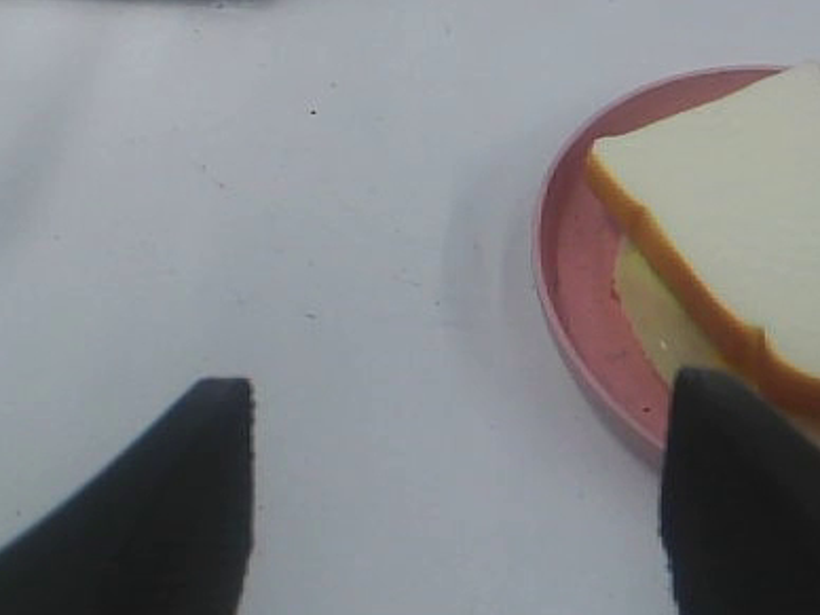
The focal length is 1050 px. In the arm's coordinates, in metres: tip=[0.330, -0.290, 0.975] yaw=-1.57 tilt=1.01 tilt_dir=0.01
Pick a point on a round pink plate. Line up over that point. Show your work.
Round pink plate: at (571, 265)
Spot straight below the gripper: below the image
Offset right in the image ≈ 0.049 m
Offset up in the image ≈ 0.176 m
Image right, in the arm's axes = (cos(yaw), sin(yaw)) = (cos(-1.57), sin(-1.57)) = (0.001, -1.000)
Image up, in the arm's axes = (-sin(yaw), cos(yaw)) = (1.000, 0.001)
Move = offset right * image right + offset up * image up = 0.049 * (0.001, -1.000) + 0.176 * (1.000, 0.001) = (0.176, -0.049) m
New position = tip + move = (0.330, -0.290) + (0.176, -0.049) = (0.506, -0.339) m
Length of the move = sqrt(0.176^2 + (-0.049)^2) = 0.183 m
Already lined up (within 0.02 m)? 0.183 >= 0.02, so no
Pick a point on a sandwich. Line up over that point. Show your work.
Sandwich: at (793, 248)
Spot straight below the gripper: below the image
Offset right in the image ≈ 0.119 m
Offset up in the image ≈ 0.152 m
Image right, in the arm's axes = (cos(yaw), sin(yaw)) = (cos(-1.57), sin(-1.57)) = (0.001, -1.000)
Image up, in the arm's axes = (-sin(yaw), cos(yaw)) = (1.000, 0.001)
Move = offset right * image right + offset up * image up = 0.119 * (0.001, -1.000) + 0.152 * (1.000, 0.001) = (0.152, -0.119) m
New position = tip + move = (0.330, -0.290) + (0.152, -0.119) = (0.482, -0.409) m
Length of the move = sqrt(0.152^2 + (-0.119)^2) = 0.193 m
Already lined up (within 0.02 m)? 0.193 >= 0.02, so no
